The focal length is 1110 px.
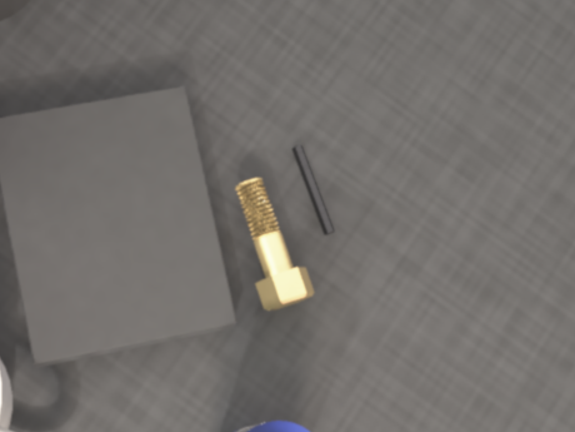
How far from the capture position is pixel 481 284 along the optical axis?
0.62 m

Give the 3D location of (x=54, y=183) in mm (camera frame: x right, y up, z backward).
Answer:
(-121, 17, -569)

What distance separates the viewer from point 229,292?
57.3 cm

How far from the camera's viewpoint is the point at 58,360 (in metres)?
0.55

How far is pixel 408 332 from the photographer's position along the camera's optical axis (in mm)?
609

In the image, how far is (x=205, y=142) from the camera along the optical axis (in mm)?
613

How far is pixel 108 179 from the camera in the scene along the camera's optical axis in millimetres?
575

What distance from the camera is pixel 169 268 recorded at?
0.57 metres

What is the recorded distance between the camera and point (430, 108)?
0.64m

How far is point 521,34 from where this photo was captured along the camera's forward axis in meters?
0.66
